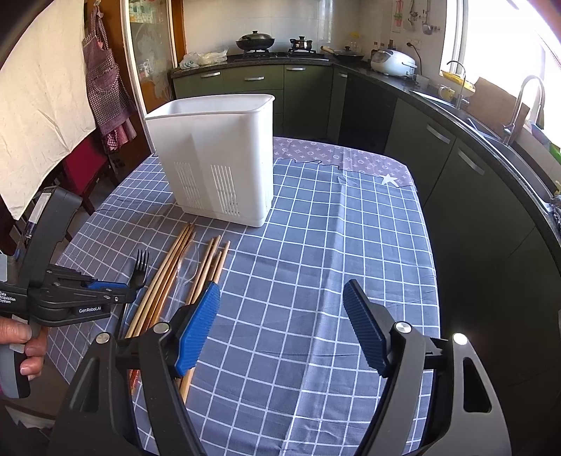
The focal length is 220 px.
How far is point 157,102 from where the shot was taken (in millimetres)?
1103

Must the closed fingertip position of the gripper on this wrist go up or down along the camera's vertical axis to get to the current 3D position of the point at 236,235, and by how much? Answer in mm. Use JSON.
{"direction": "up", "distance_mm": 31}

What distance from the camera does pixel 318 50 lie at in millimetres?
1427

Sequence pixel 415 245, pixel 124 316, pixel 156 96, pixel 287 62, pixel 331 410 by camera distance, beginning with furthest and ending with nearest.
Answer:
1. pixel 287 62
2. pixel 156 96
3. pixel 415 245
4. pixel 124 316
5. pixel 331 410

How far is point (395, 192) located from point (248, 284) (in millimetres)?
289

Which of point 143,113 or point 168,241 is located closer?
point 168,241

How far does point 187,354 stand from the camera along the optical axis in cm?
6.5

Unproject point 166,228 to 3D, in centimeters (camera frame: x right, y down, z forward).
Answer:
(-16.4, -0.5, 28.6)

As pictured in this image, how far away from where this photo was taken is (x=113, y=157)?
3.717ft

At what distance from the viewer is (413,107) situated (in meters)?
0.66

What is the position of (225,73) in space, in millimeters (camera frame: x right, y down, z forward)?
(-401, -1194, 1272)

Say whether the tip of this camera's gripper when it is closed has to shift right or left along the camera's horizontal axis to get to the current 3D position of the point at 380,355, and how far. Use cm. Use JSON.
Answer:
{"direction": "right", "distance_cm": 3.6}

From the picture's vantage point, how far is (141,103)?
862 mm

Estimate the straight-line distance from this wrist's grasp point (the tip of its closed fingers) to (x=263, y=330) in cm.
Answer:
9.4

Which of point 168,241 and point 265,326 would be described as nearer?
point 265,326

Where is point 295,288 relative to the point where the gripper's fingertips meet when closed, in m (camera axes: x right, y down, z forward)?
(0.016, 0.025, 0.099)

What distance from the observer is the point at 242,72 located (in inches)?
50.79

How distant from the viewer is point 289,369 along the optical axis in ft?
0.56

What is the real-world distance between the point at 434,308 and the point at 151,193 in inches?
18.67

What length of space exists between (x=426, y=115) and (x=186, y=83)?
1611mm

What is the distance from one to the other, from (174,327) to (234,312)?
14.5cm

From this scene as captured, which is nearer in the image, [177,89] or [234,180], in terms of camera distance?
[234,180]

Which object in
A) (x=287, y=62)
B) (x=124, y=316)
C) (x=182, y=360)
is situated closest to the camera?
(x=182, y=360)

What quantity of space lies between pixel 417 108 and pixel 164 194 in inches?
36.54

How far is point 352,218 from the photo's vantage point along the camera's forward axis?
29.4cm

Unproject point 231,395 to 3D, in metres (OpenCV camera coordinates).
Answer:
(-0.044, 0.152, 0.154)

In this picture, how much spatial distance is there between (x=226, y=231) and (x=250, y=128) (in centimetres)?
14.7
